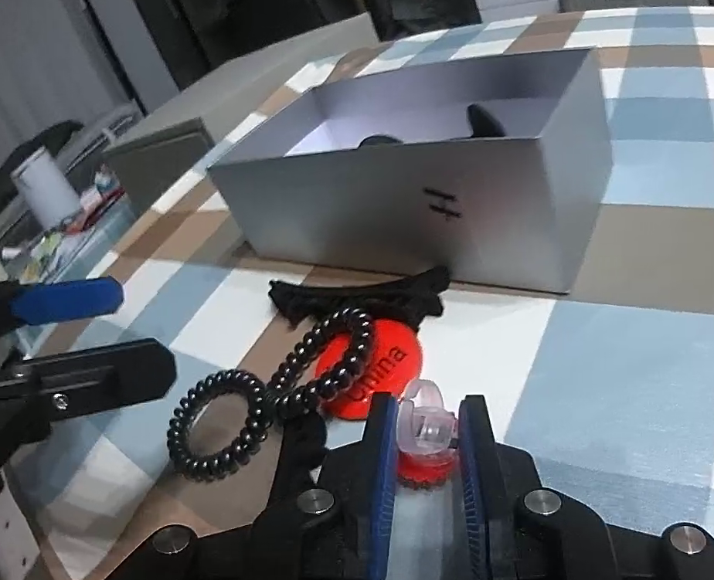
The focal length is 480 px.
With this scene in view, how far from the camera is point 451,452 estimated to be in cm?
12.3

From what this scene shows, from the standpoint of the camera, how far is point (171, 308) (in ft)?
0.93

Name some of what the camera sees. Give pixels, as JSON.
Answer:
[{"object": "clear red-based ring", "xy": [429, 438]}]

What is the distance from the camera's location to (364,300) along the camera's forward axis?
0.19 meters

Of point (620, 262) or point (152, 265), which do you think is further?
point (152, 265)

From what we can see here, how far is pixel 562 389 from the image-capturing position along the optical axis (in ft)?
0.45

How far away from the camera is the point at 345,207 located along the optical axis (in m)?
0.20

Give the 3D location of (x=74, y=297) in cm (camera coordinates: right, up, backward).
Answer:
(-13.8, -0.4, -20.2)

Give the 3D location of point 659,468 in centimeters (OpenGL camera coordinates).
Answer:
(8.0, -5.0, -10.3)

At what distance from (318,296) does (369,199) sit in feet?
0.16

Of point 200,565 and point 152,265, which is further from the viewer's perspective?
point 152,265

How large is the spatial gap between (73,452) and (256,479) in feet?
0.45

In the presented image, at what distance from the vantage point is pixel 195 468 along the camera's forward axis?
0.17 meters

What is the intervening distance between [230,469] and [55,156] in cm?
234.6

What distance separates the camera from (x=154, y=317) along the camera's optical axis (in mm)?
285

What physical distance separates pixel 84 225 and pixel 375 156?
3.259 feet

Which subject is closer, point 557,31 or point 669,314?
point 669,314

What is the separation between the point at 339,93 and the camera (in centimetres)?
27.9
